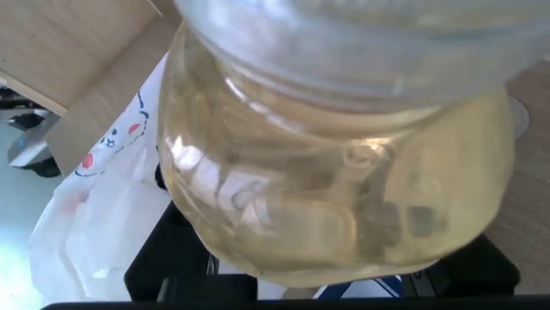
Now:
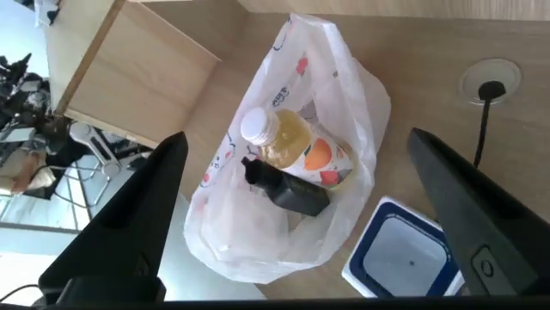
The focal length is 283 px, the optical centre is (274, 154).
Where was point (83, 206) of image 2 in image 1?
out of view
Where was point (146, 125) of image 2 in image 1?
[30, 67]
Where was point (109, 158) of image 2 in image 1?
out of view
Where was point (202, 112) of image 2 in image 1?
[121, 72]
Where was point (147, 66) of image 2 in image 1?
out of view
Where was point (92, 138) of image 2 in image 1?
out of view
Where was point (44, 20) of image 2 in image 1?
out of view
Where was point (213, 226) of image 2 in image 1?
[88, 237]
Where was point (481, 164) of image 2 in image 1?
hidden
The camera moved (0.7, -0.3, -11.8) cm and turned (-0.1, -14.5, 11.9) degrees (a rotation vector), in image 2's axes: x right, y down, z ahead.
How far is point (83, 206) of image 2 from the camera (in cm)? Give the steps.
Same point in image 1: out of view, so can't triangulate
Depth by eye ≈ 264.5 cm
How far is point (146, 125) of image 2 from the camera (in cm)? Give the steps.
Same point in image 1: (30, 67)
Lens distortion: small
Corrected for the turn = (30, 67) rotated by (0.1, 14.5, -11.9) degrees = (124, 118)
Parallax in x = 124 − 146 = -22 px
Pixels from centre = 124 − 274 = -150 px
Depth = (focal length × move right − pixels from centre × move ahead) / parallax = (283 × 0.7 − (-150) × (-11.8)) / (-22) = (198.1 − 1770) / (-22) = -1571.9 / (-22) = 71.5 cm
